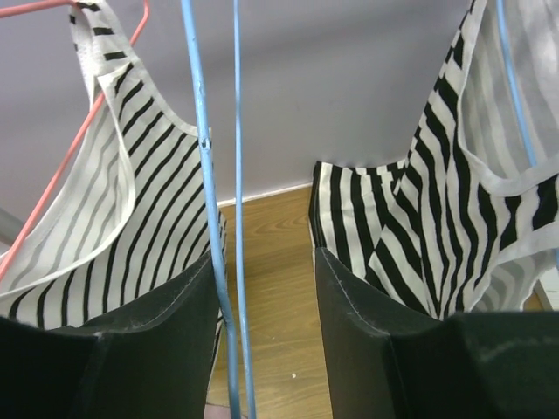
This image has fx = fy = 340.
The camera depth at point x=380, y=29 is 0.394 m.
The camera depth at point x=196, y=230 is 0.403 m.
The camera depth at point x=534, y=88 is 0.219 m.
The camera depth at point x=430, y=290 is 0.389 m.
The camera depth at point x=182, y=229 is 0.387 m.
